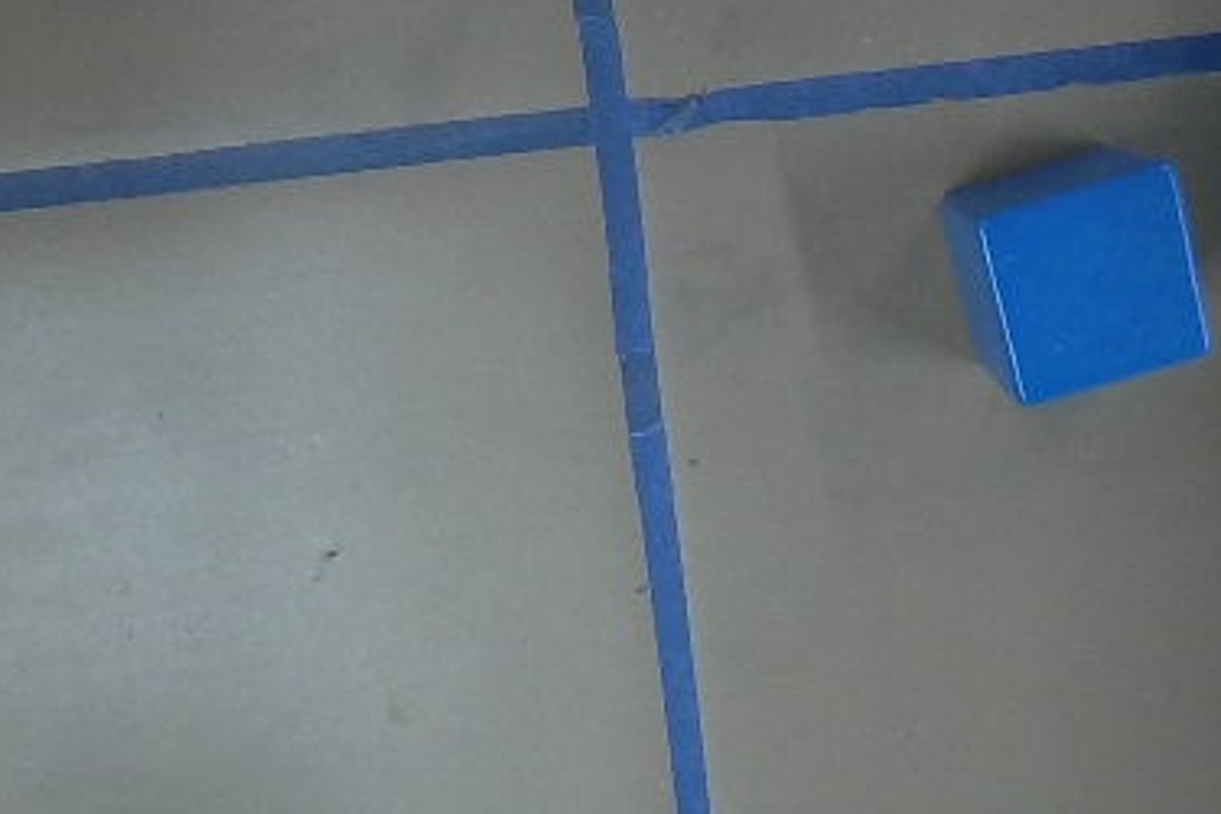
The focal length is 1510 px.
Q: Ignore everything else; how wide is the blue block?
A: 2.3 in
